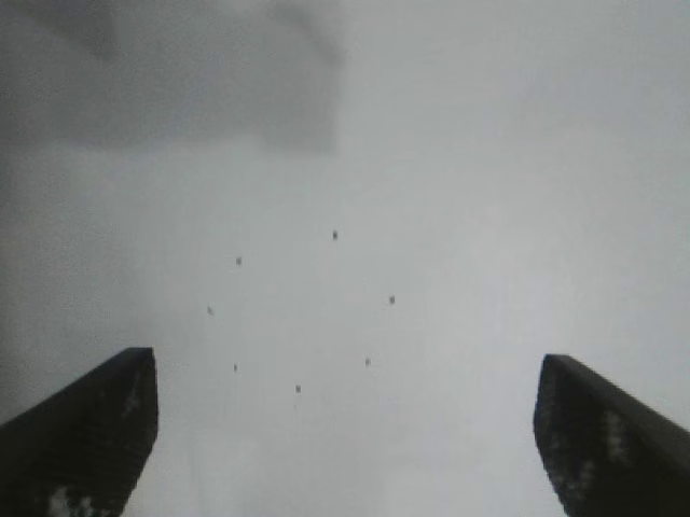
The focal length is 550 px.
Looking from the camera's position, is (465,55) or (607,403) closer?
(607,403)

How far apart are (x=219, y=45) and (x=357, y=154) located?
0.078 metres

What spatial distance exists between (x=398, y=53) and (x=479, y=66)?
1.45 inches

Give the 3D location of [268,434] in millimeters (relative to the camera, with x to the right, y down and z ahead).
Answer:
(-40, 96, 283)

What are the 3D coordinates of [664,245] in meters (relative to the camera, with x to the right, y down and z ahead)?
(0.150, -0.001, 0.265)

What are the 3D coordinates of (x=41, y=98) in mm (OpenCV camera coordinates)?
(-139, -67, 253)

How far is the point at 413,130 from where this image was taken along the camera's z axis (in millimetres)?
255

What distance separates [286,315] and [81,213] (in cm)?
10.7

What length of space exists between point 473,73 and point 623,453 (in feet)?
0.646

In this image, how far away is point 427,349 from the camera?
274 millimetres

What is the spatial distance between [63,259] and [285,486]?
15.9cm

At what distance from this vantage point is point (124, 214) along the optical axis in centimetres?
26.2

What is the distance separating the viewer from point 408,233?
263mm

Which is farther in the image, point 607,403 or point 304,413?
point 304,413

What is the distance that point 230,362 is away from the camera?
275 mm

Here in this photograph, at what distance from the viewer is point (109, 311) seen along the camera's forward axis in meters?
0.270

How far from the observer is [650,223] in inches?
10.35

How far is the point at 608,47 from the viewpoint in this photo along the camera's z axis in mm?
249

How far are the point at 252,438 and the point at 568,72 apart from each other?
0.763 feet

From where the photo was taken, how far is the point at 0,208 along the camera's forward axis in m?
0.262

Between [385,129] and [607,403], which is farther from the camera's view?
[385,129]
